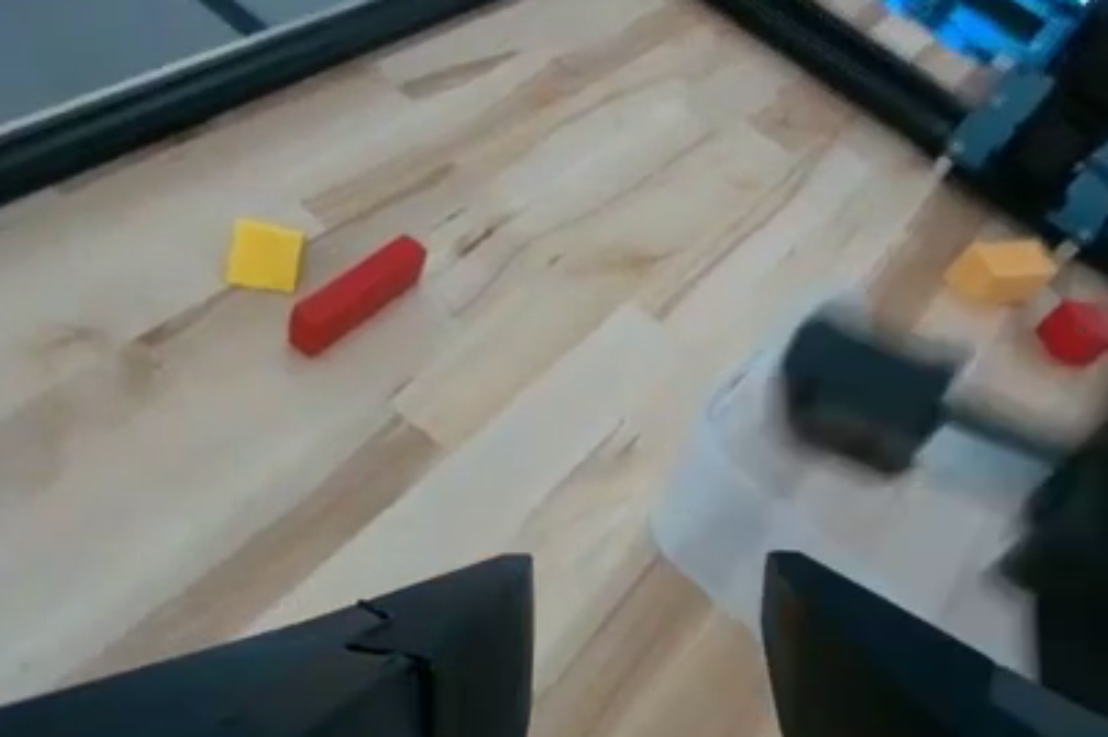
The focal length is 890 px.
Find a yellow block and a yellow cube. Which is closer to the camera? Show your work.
Yellow block: at (1002, 270), depth ≈ 55.9 cm
Yellow cube: at (268, 243), depth ≈ 41.2 cm
Comparison: 41.2 < 55.9
Closer: yellow cube
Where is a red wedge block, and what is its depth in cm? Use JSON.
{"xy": [342, 306], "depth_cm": 39.4}
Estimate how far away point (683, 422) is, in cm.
44.4
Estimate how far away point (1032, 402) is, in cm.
53.7
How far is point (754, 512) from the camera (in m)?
0.42
